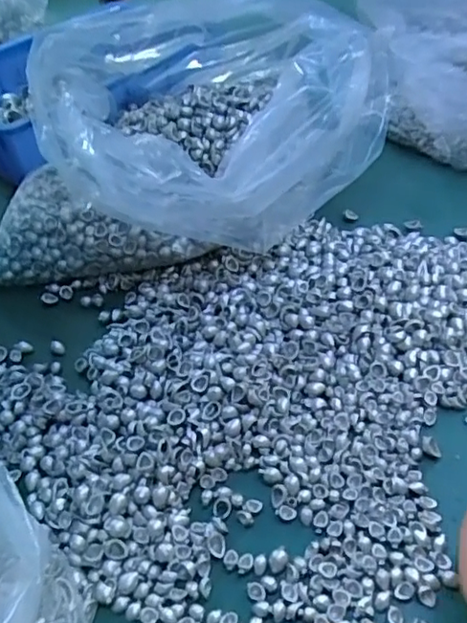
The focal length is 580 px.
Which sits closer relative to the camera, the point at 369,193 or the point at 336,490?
the point at 336,490

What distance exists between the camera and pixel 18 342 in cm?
44.5

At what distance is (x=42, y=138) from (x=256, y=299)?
209 mm

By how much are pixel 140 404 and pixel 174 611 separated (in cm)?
13.0

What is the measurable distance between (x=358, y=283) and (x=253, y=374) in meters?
0.10

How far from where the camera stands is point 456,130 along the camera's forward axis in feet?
1.77

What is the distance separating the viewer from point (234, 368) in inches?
15.29

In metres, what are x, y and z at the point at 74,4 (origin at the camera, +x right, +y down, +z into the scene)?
(-0.351, -0.676, 1.282)

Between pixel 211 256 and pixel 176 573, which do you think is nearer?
pixel 176 573

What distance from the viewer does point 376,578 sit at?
0.962ft

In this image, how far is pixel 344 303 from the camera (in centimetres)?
41.9

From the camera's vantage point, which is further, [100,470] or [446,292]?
[446,292]

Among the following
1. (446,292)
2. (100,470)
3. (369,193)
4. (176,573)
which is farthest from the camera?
(369,193)

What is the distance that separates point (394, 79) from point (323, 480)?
1.511 feet

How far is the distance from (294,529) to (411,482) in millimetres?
72

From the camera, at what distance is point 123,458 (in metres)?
0.34

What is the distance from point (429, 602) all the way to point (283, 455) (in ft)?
0.36

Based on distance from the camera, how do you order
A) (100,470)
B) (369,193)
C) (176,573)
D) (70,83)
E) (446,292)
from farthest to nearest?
(369,193) > (70,83) > (446,292) > (100,470) > (176,573)

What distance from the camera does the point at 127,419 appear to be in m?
0.37

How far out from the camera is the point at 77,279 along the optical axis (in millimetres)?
488

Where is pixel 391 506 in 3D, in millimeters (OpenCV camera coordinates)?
(87, 108, 320)

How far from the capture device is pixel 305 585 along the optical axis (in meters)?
0.29

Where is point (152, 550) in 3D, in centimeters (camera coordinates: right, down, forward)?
(-4.4, 12.9, 31.4)
